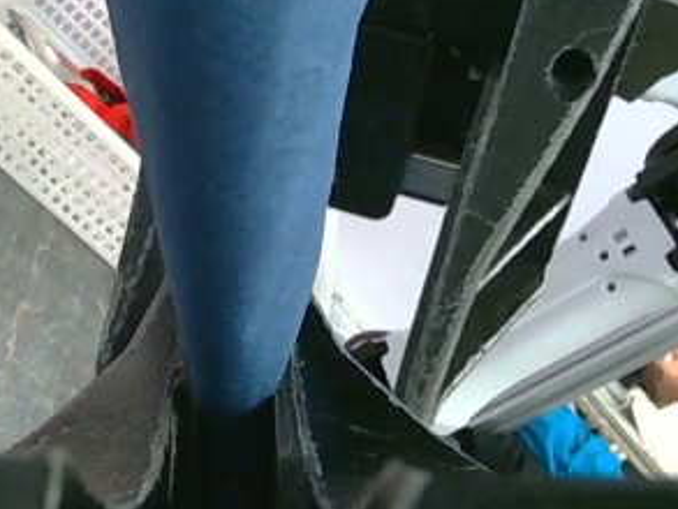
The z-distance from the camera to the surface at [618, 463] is 42.5 inches.
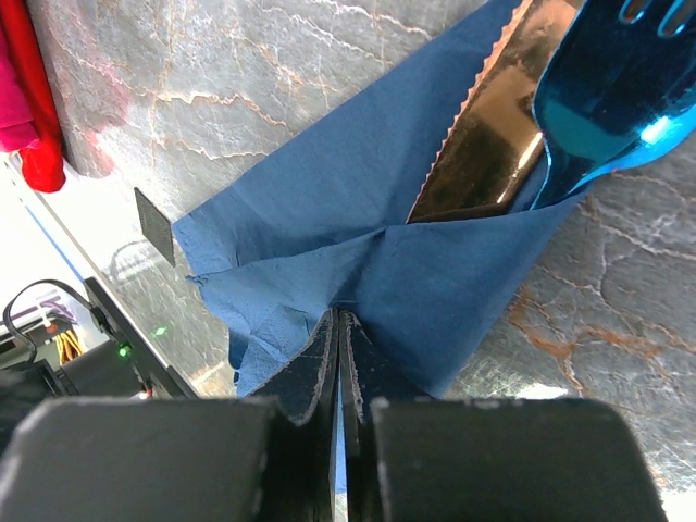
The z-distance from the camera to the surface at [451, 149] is 3.6 inches.
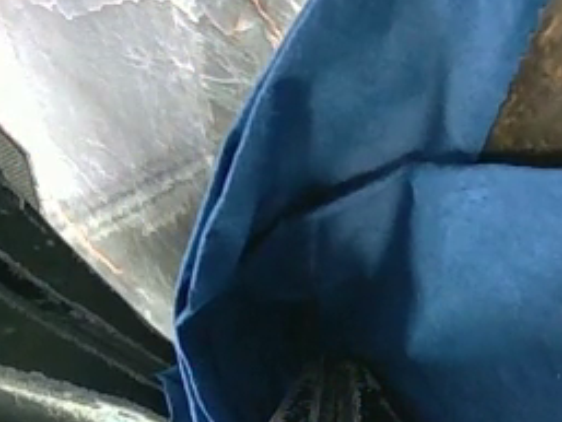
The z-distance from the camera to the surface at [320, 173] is 4.4 inches.
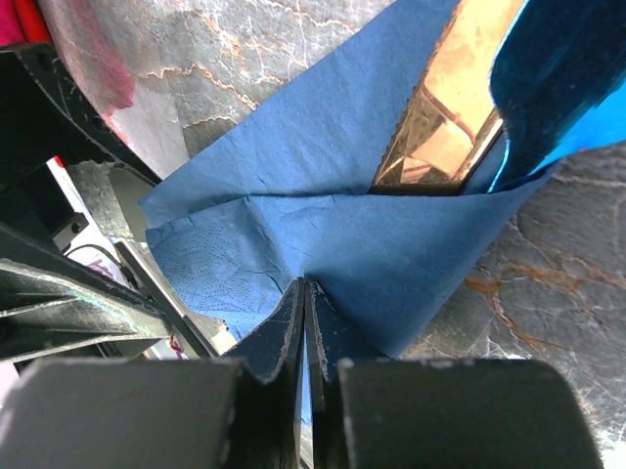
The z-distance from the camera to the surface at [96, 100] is 10.1 inches.
